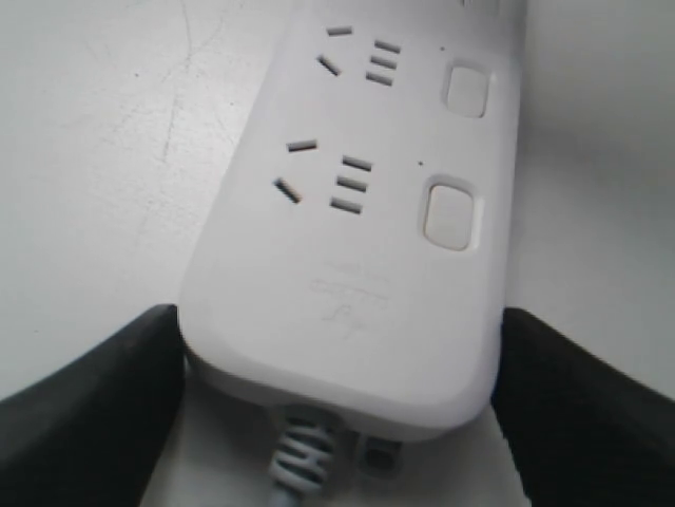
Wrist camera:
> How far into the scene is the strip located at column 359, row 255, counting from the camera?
10.5cm.
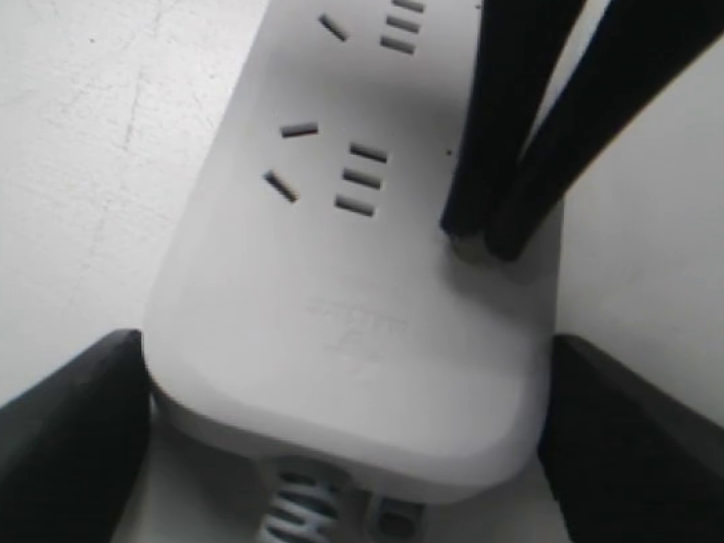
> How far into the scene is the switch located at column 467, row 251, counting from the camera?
11.0cm.
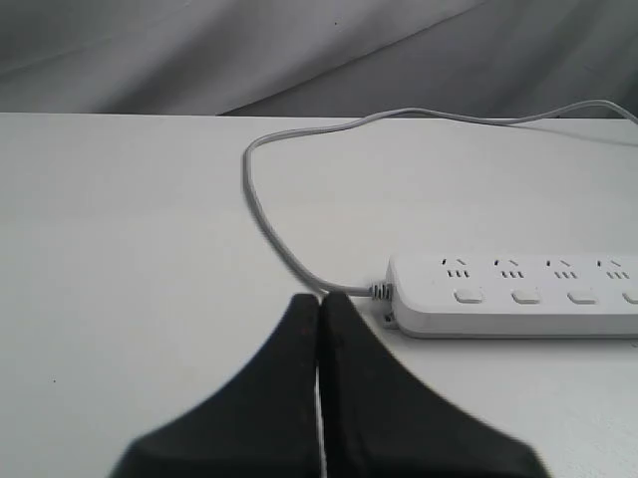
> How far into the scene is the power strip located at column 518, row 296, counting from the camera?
34.0cm.
